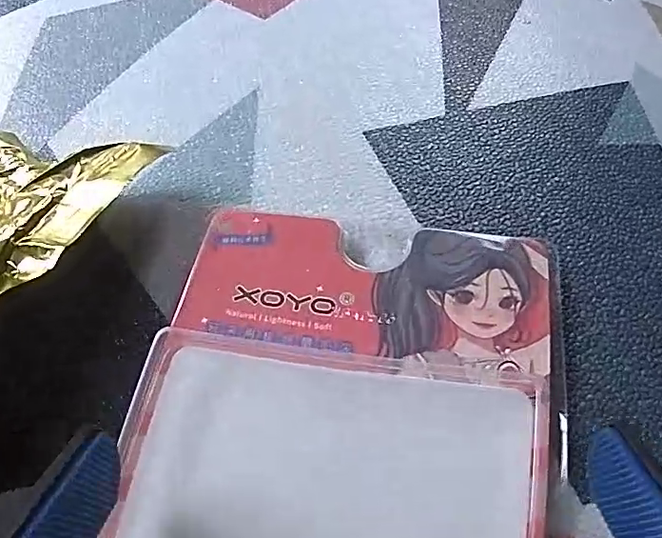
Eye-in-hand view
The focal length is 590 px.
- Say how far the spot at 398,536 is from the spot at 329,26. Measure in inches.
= 8.4
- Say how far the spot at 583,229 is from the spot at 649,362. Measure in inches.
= 1.9
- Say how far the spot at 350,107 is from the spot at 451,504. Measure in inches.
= 5.7
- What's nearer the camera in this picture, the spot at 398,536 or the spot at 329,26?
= spot at 398,536
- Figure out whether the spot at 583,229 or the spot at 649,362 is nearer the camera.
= spot at 649,362
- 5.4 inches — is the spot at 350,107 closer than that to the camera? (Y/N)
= N.
